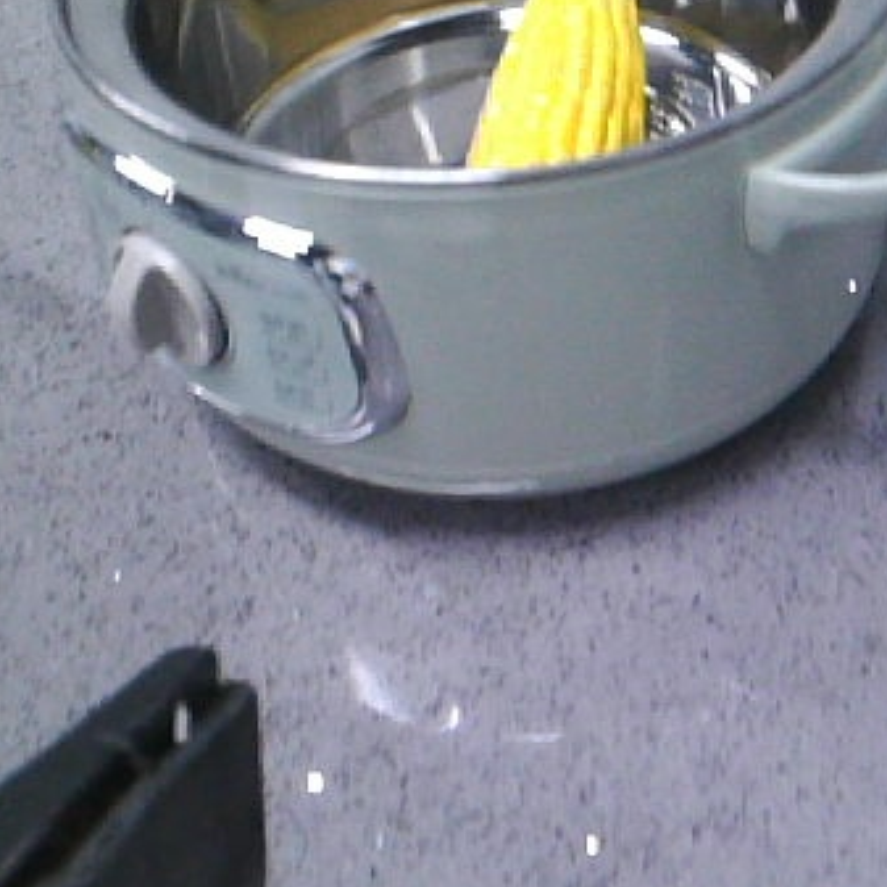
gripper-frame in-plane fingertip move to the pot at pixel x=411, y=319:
5.0 cm to the left, 2.6 cm down
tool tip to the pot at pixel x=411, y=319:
20.7 cm
